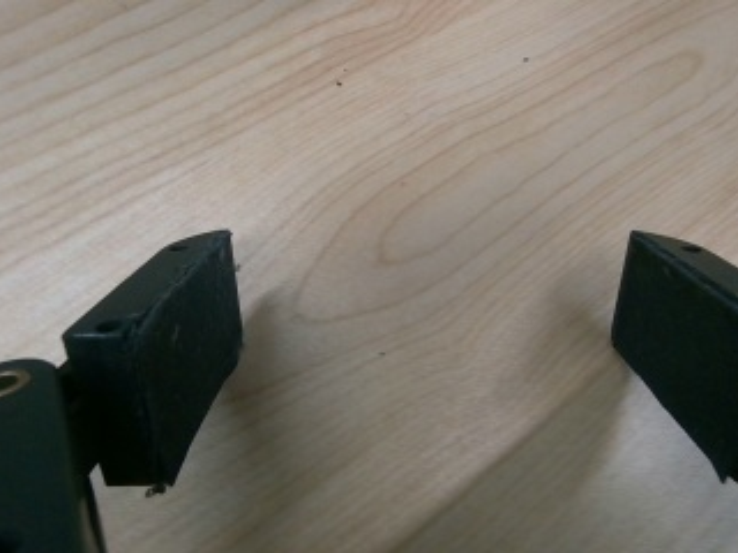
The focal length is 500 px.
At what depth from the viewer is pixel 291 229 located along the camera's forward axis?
0.11 meters

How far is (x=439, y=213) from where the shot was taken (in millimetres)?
115

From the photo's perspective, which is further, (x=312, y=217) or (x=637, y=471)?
(x=312, y=217)

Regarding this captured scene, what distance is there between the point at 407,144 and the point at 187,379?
7.6cm

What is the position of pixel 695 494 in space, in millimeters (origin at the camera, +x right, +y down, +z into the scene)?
(61, 41, 90)

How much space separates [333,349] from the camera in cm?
10.3

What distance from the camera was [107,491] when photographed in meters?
0.09

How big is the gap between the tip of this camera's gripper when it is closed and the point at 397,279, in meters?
0.007

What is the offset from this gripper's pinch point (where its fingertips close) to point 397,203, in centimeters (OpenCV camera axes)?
(-0.4, -1.2, 0.8)

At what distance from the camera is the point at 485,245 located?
11.1 centimetres

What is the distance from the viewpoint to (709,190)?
0.12 m

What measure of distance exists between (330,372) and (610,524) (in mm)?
59

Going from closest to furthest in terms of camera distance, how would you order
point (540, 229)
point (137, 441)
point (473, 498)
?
point (137, 441), point (473, 498), point (540, 229)

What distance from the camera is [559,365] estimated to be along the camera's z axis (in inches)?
3.96

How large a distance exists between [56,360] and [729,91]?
0.17 m

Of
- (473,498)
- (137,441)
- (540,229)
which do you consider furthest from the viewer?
(540,229)

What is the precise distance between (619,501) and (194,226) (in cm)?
10.4

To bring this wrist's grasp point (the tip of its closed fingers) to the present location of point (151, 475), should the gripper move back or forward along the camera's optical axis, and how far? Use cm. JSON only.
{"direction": "back", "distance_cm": 4.1}

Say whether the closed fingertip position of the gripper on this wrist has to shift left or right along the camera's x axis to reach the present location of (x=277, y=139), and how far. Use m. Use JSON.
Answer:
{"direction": "left", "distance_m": 0.032}

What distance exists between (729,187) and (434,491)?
9.9cm

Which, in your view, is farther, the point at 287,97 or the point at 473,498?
the point at 287,97

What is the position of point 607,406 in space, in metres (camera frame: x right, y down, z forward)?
(0.048, 0.026, 0.097)

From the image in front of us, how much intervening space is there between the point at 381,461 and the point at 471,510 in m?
0.02

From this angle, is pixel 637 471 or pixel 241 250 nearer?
pixel 637 471

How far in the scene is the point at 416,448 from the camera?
9.5cm

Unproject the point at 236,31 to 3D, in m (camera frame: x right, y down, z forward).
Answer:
(-0.036, -0.067, 0.137)

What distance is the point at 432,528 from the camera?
9.0 cm
